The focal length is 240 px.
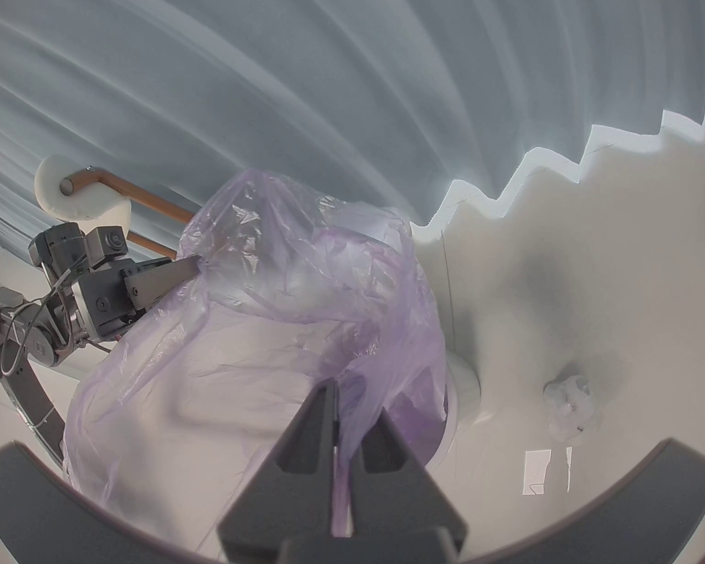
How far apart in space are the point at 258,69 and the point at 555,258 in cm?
64.9

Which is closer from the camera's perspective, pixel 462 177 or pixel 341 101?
pixel 341 101

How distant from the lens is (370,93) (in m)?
0.37

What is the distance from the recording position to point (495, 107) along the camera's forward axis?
1.141 ft

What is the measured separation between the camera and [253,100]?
0.37 m

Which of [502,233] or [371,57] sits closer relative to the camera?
[371,57]

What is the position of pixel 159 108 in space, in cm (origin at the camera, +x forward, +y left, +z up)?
(32.8, 41.0, 35.8)

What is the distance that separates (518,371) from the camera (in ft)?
1.21

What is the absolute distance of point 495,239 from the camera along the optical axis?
1.589ft

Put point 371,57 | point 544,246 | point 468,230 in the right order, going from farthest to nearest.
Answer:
point 468,230, point 544,246, point 371,57

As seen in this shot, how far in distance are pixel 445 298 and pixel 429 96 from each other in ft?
1.36

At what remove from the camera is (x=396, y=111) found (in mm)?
403

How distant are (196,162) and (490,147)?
2.211 feet

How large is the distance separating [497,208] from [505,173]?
0.09 meters

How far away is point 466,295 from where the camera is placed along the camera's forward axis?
0.49 meters

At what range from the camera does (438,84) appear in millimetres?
309

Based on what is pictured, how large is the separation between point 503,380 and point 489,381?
0.085ft

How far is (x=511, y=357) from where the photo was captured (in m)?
0.39

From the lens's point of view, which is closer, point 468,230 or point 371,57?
point 371,57

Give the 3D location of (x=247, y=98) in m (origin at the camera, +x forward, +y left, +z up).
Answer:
(0.360, 0.207, 0.359)

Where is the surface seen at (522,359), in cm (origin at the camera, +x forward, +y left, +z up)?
(37.3, -31.0, -14.7)

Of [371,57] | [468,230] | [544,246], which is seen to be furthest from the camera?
[468,230]

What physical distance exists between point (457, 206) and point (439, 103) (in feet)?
0.95
